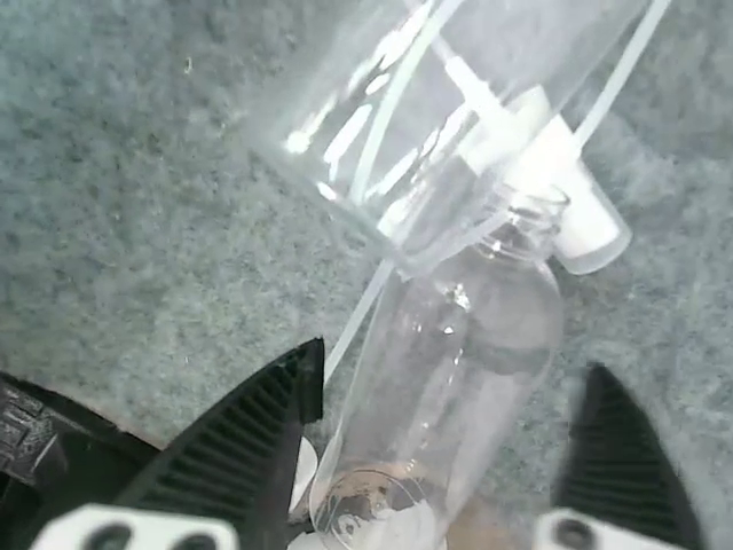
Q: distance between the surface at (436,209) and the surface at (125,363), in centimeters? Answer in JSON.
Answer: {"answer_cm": 10.7}
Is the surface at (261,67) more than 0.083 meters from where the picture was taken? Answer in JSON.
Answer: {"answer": true}
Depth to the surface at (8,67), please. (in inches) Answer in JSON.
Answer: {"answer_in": 5.2}
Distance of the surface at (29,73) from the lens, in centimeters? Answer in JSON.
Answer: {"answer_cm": 13.1}
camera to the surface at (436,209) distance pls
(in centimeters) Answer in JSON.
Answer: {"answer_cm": 13.9}
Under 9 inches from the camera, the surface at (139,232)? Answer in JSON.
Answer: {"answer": true}
